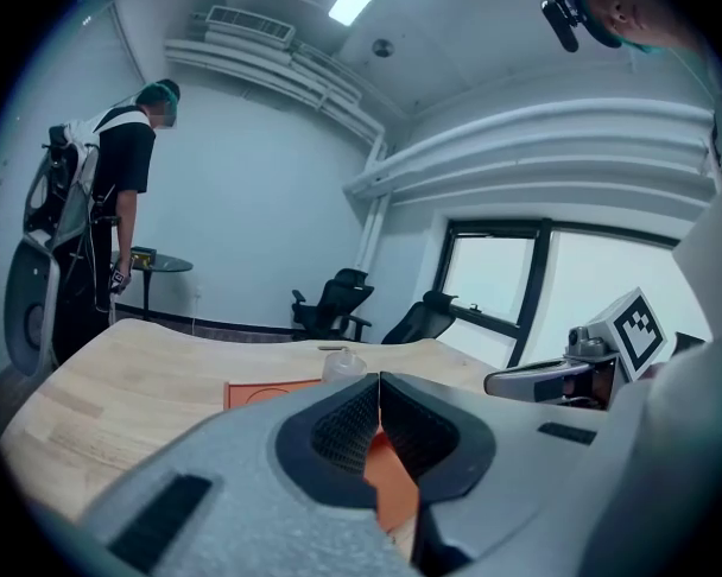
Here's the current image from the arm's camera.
Query: What's the camera's distance to the box at (264, 393)? Use cm.
Result: about 24.0 cm
Query: Length of the straight line joining the point at (241, 334) and the box at (264, 393)? Use cm.
Result: about 202.3 cm
Query: How far does the camera sit from the point at (241, 334)? Use cm.
Result: about 182.4 cm
Query: how much behind the point at (512, 198) is the point at (460, 190)
Use cm.
Result: about 37.3 cm
